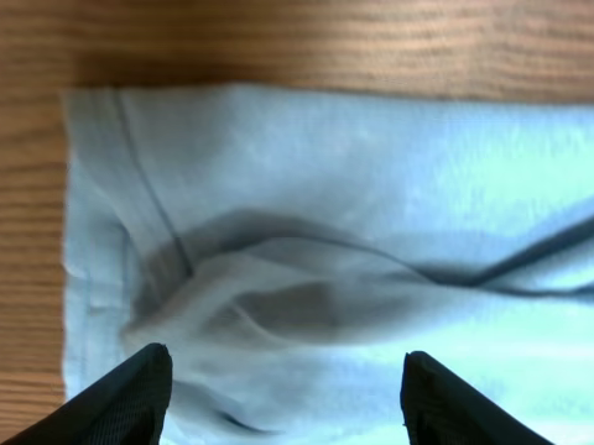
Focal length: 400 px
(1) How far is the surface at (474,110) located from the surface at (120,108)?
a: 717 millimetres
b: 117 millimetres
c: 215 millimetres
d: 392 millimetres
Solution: b
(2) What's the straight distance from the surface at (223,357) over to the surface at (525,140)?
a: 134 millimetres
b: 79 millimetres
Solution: a
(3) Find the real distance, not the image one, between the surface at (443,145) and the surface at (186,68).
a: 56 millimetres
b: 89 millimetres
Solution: b
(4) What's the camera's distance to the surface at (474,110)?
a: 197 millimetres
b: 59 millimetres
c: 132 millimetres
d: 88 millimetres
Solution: c
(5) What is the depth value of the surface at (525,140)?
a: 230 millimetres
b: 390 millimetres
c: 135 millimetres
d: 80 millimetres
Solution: c
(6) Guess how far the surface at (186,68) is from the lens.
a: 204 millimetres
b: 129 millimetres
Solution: b
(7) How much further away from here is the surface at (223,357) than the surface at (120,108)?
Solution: 21 millimetres
